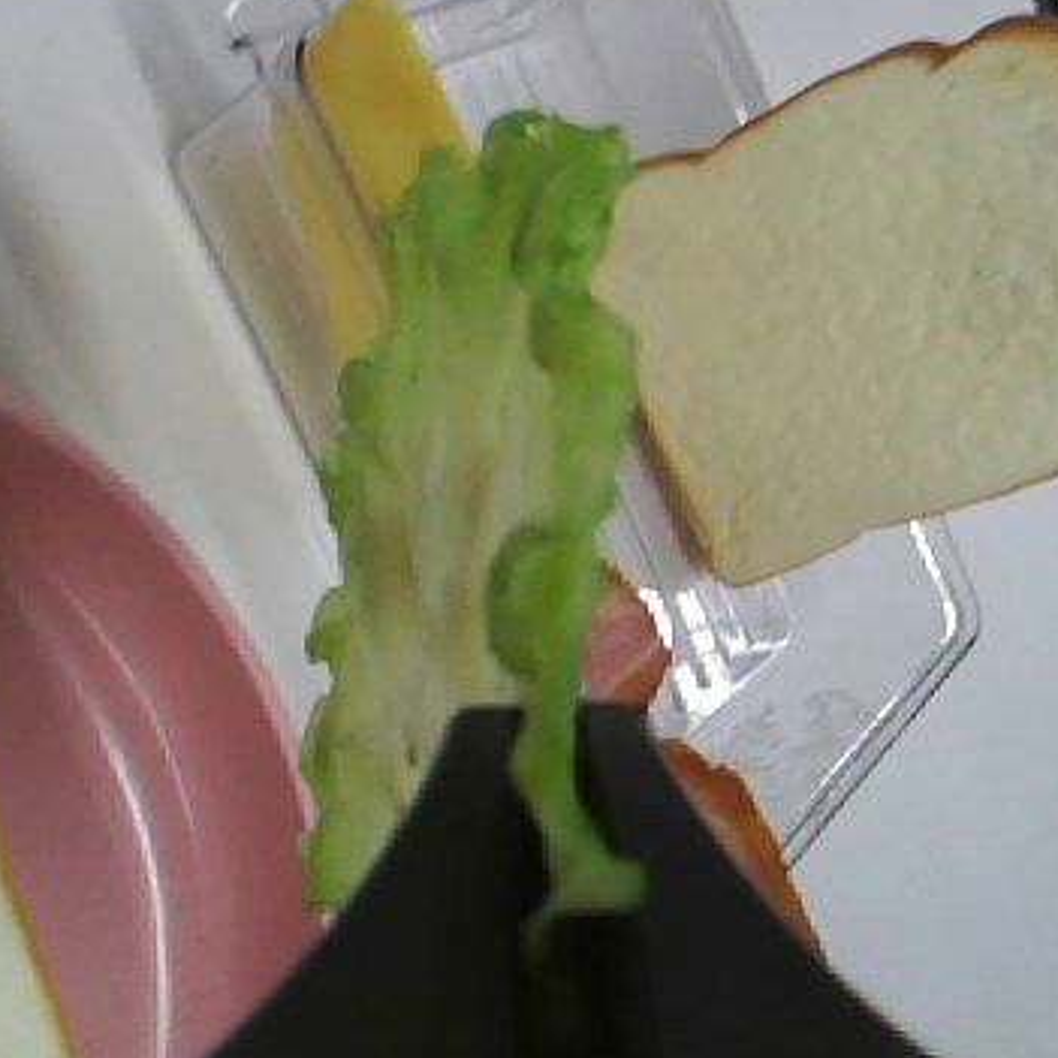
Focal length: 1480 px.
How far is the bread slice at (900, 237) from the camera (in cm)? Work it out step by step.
Physical size ≈ 9.8 cm
Edges: (836, 77), (1002, 491)
Apparent size = √((1002 − 836)² + (491 − 77)²) = 446 px
Distance = focal length × physical size ÷ apparent size = 1480 × 9.8 ÷ 446 = 32.5 cm
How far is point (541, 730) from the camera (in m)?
0.109
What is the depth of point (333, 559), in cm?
29.6
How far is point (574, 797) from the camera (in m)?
0.101
